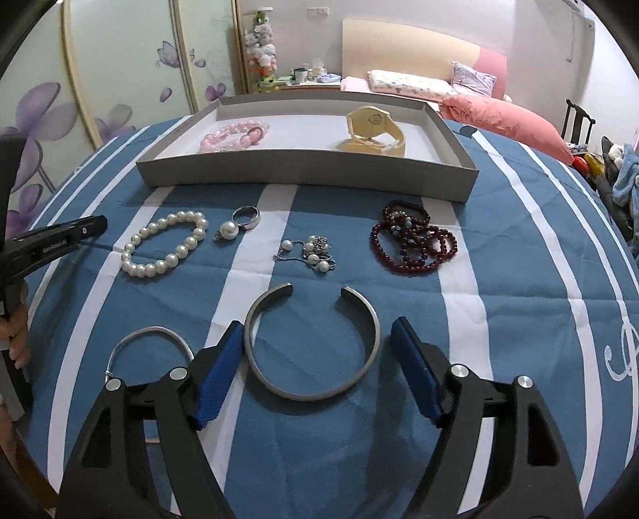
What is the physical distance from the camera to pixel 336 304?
0.132 m

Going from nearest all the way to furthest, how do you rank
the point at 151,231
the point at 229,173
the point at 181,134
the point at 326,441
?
1. the point at 326,441
2. the point at 151,231
3. the point at 229,173
4. the point at 181,134

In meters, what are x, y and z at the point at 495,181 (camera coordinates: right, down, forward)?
(0.194, -0.085, 0.212)

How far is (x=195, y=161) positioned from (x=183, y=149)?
121 millimetres

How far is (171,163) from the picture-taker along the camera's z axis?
188 mm

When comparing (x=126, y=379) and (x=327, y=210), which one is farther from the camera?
(x=327, y=210)

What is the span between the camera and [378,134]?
244mm

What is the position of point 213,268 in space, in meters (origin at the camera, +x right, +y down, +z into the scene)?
(-0.068, 0.006, 0.149)

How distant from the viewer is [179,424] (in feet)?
0.140

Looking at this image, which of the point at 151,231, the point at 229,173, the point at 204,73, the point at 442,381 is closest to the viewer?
the point at 442,381

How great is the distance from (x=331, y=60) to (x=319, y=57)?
108mm

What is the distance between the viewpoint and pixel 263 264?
0.491 feet

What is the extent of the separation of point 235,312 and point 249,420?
59 millimetres

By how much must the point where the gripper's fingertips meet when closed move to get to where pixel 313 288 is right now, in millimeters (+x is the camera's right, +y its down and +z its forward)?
(-4, -20, 10)

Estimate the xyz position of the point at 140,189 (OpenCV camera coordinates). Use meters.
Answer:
(-0.204, -0.080, 0.220)

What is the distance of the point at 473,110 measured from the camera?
77.8cm

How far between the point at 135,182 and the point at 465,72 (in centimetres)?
226.2

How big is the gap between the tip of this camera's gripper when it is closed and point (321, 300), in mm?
15

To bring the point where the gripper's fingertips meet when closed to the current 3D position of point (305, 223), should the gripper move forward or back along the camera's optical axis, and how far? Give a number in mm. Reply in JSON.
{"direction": "forward", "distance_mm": 41}

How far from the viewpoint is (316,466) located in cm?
8.0

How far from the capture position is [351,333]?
121 mm

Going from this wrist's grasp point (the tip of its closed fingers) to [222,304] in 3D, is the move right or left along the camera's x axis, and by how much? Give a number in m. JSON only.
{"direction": "left", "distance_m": 0.057}

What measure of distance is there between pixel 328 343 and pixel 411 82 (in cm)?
187.8

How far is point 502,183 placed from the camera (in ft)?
0.692

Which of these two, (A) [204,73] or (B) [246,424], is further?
(A) [204,73]

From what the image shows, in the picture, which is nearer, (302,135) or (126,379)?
(126,379)

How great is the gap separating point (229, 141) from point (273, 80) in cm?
193.5
